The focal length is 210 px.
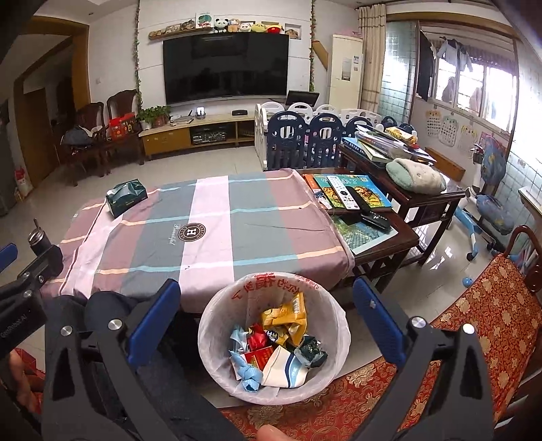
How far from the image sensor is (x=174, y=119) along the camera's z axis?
2363 millimetres

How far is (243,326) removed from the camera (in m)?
0.47

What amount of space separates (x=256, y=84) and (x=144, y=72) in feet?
5.32

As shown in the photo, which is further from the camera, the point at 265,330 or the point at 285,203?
the point at 285,203

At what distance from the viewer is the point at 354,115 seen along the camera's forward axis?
2.45 meters

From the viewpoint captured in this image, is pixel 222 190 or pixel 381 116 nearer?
pixel 222 190

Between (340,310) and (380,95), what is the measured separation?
10.917ft

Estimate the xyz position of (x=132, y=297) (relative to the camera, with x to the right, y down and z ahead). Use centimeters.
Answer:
(-31.9, 18.0, 39.0)

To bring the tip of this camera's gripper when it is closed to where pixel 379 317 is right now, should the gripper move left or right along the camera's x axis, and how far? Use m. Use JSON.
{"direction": "right", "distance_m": 0.052}

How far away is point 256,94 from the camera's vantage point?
2.53 meters

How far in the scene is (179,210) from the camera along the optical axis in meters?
0.66

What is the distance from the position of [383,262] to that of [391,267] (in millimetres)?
55

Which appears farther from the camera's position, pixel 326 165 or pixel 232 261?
pixel 326 165

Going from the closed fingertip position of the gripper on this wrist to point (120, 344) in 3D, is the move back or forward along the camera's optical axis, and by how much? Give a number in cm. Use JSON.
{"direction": "back", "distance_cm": 7.3}

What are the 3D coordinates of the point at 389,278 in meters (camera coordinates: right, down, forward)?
(0.482, 0.232, 0.708)

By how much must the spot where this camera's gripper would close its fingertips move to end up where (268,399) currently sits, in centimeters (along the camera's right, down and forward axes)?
(-0.1, 24.9, 11.2)

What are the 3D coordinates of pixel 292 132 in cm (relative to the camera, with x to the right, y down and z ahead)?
(21.6, -78.4, 174.8)

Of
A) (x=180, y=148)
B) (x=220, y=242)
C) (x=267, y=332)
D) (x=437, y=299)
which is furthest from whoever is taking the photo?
(x=180, y=148)

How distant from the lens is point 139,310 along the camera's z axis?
81mm

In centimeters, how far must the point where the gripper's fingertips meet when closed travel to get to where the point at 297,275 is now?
36.9

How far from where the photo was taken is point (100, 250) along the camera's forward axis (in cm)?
47.8

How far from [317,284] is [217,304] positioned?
21.5 centimetres

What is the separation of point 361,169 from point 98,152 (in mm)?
2913

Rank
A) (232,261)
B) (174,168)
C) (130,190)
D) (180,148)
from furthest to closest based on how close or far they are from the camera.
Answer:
(180,148)
(174,168)
(130,190)
(232,261)

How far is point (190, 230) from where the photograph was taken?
58.4 cm

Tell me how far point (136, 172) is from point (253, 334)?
8.000 ft

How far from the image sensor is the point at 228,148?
2561 millimetres
